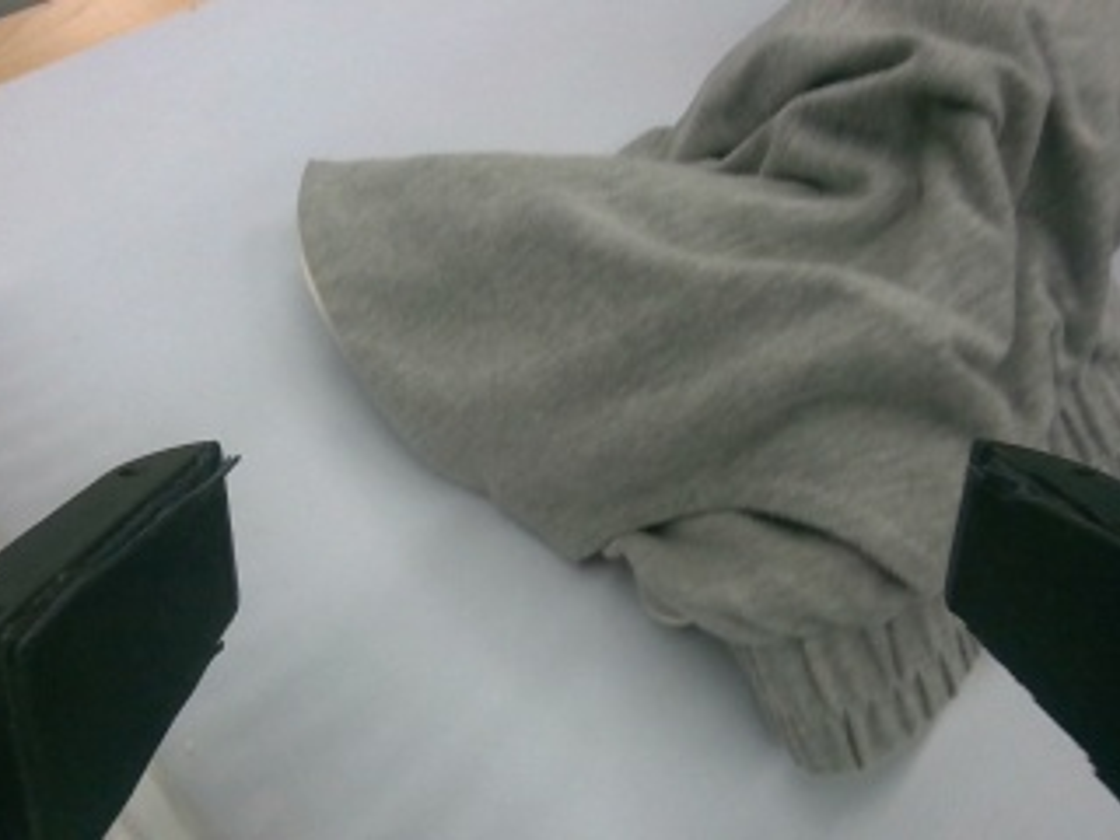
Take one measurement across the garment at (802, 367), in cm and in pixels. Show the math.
Actual span ≈ 17.4 cm
Endpoints: (707, 82), (925, 732)
Span in the image = √((925 - 707)² + (732 - 82)²) = 686 px
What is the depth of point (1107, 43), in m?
0.16
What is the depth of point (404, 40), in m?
0.38
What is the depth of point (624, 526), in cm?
19.6
